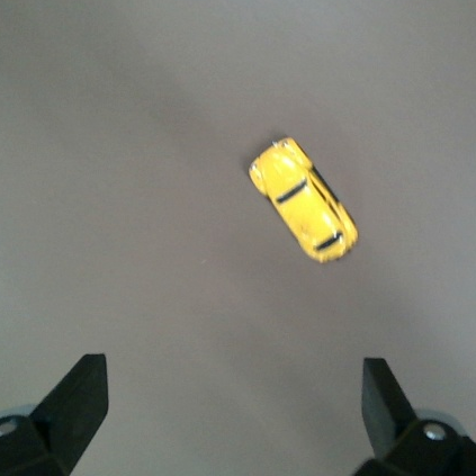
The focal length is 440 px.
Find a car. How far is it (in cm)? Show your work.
Pixel: (303, 199)
Edges: (265, 150), (344, 255)
Apparent size = √((344 − 265)² + (255 − 150)²) = 131 px
Physical size ≈ 10.7 cm
Depth = focal length × physical size ÷ apparent size = 440 × 10.7 ÷ 131 = 35.9 cm
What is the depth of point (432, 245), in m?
0.363
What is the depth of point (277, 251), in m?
0.382
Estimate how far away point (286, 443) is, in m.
0.419
